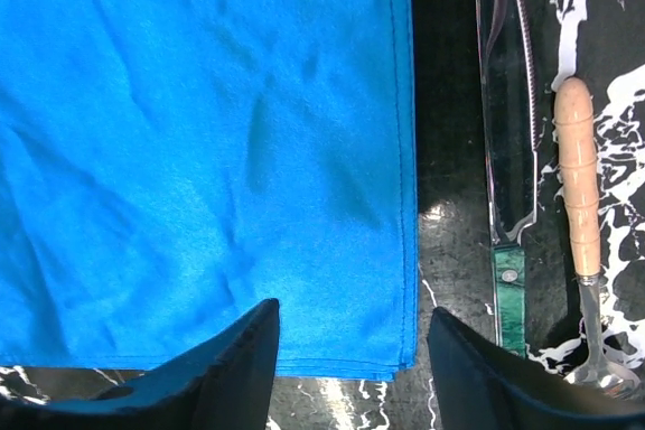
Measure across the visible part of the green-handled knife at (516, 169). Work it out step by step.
Actual size: about 1.8 cm
Endpoints: (487, 171), (536, 168)
Size in pixels = sqrt((536 - 487)^2 + (171 - 168)^2) = 49 px
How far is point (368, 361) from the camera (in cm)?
21.7
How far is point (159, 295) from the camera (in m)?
0.211
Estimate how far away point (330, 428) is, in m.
0.260
